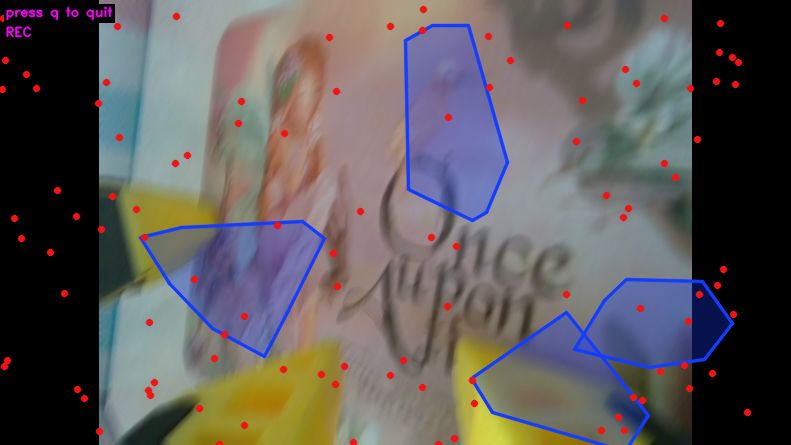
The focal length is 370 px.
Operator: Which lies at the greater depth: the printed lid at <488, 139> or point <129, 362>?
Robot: Point <129, 362>.
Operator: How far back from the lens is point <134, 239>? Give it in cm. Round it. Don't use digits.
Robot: Fourteen centimetres.
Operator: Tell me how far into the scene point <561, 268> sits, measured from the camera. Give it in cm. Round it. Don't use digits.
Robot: Eight centimetres.
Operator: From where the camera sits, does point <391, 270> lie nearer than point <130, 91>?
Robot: Yes.
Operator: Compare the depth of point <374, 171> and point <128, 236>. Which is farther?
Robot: Point <128, 236>.
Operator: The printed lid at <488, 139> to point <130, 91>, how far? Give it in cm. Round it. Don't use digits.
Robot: Sixty-three centimetres.
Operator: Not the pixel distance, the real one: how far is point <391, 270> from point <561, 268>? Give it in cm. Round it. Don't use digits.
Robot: Five centimetres.
